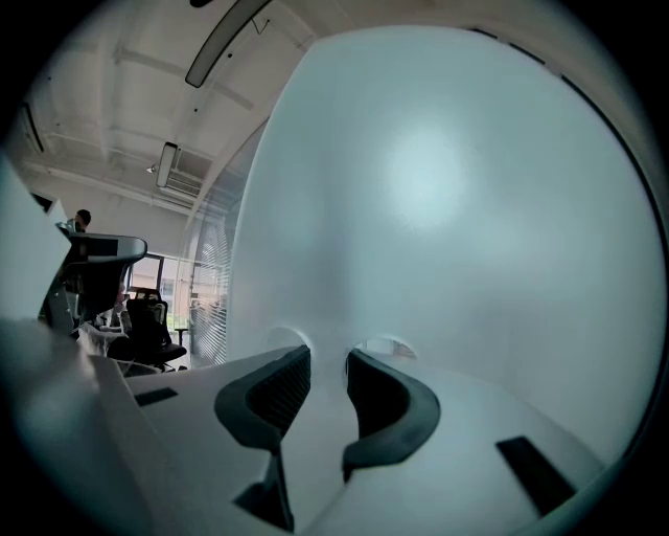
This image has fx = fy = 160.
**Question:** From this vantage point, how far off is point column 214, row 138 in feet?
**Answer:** 6.2 ft

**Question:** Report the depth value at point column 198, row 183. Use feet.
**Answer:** 8.0 ft

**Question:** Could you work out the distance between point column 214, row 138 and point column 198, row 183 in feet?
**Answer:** 3.4 ft

